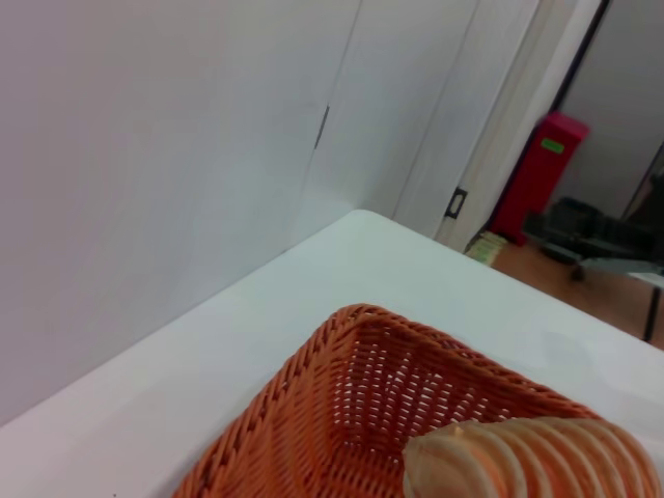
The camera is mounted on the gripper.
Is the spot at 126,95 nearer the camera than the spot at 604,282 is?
yes
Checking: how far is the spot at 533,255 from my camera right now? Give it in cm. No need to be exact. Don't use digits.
two hundred sixty-eight centimetres
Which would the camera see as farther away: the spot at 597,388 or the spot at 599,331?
the spot at 599,331
